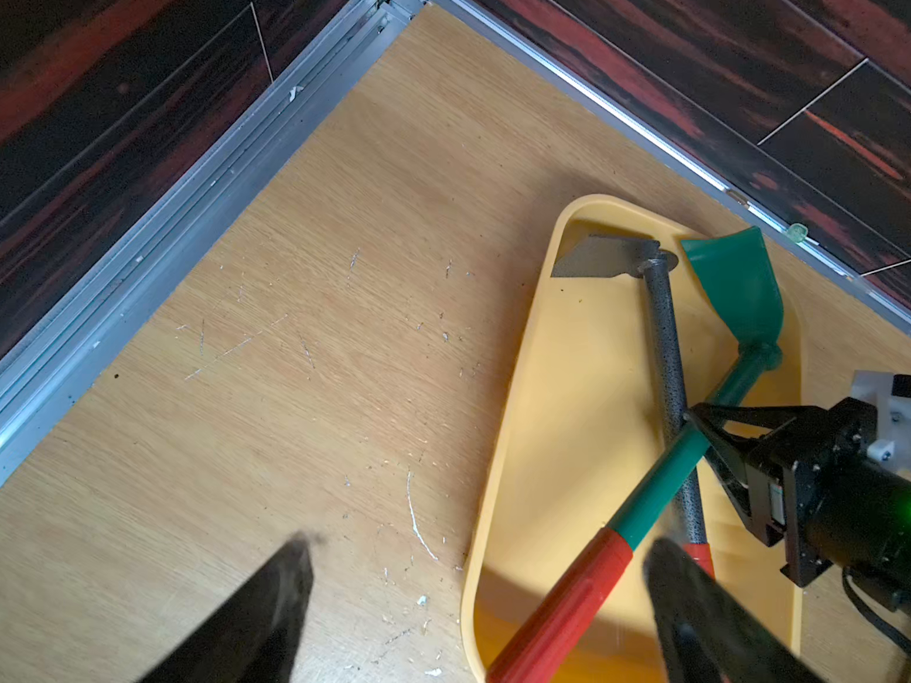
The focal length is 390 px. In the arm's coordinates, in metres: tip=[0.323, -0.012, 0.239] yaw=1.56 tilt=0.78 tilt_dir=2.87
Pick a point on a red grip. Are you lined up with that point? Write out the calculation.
Red grip: at (552, 630)
Going straight down, the gripper lands at: (395, 487)
Gap right in the image ~ 0.086 m
Gap up in the image ~ -0.069 m
Image right, in the arm's axes = (cos(yaw), sin(yaw)) = (cos(1.56), sin(1.56)) = (0.011, 1.000)
Image up, in the arm's axes = (-sin(yaw), cos(yaw)) = (-1.000, 0.011)
Move = gap right * image right + gap up * image up = 0.086 * (0.011, 1.000) + (-0.069) * (-1.000, 0.011) = (0.070, 0.085) m
Goal = tip + move = (0.323, -0.012) + (0.070, 0.085) = (0.393, 0.073) m
Distance to move = sqrt(0.070**2 + 0.085**2) = 0.110 m
Lined up (within 0.02 m)? 0.110 >= 0.02, so no
